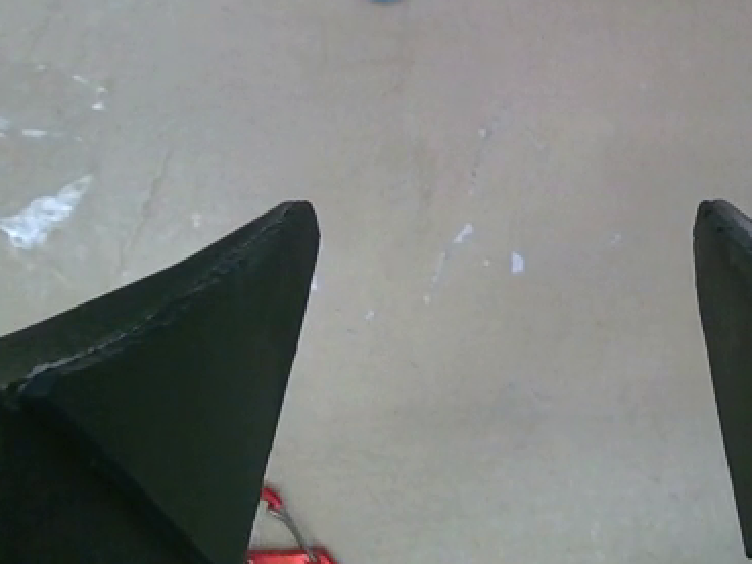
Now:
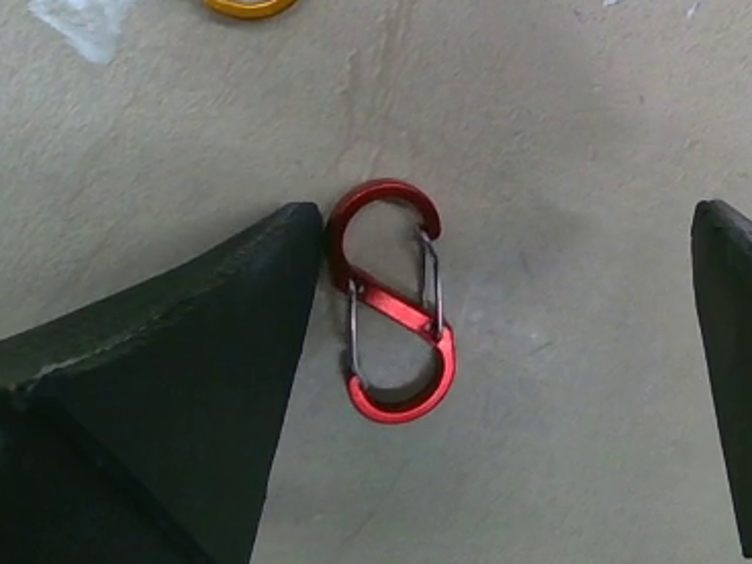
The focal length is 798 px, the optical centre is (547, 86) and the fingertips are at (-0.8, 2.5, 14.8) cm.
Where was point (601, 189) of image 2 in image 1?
[413, 429]
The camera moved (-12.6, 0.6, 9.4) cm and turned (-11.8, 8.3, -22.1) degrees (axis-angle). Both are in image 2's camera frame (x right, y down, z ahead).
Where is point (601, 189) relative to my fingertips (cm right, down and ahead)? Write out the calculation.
Match in image 1: (413, 429)
Lens distortion: small
With the camera's turn undone = (413, 429) rotated by (11.8, -8.3, 22.1) degrees = (215, 167)
Shift in x = 215 - 601 = -386 px
Pixels from centre = 215 - 547 = -332 px
Depth = (focal length * move right - pixels from centre * move ahead) / shift = (798 * (-12.6) - (-332) * 9.4) / (-386) = (-10054.8 - (-3120.8)) / (-386) = -6934 / (-386) = 18.0 cm
Right of the camera = (x - centre x) * depth / focal length = (601 - 547) * 18.0 / 798 = 1.2 cm
Down from the camera = (y - centre y) * depth / focal length = (189 - 86) * 18.0 / 798 = 2.3 cm
From the fingertips = (right, down, depth) - fingertips = (1.2, 2.3, 18.0) - (-0.8, 2.5, 14.8) = (2.0, -0.2, 3.2) cm
Would the fingertips close on that exact spot? no
